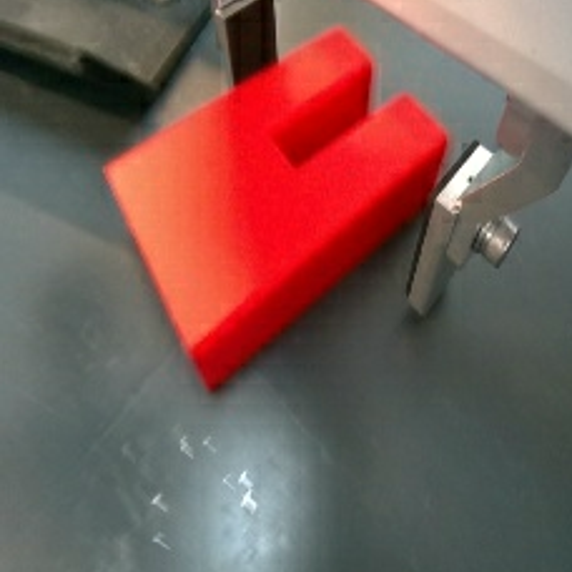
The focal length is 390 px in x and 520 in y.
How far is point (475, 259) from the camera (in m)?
0.142
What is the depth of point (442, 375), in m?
0.124
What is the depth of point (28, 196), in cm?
15.4
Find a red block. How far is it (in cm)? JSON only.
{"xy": [244, 211], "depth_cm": 13.6}
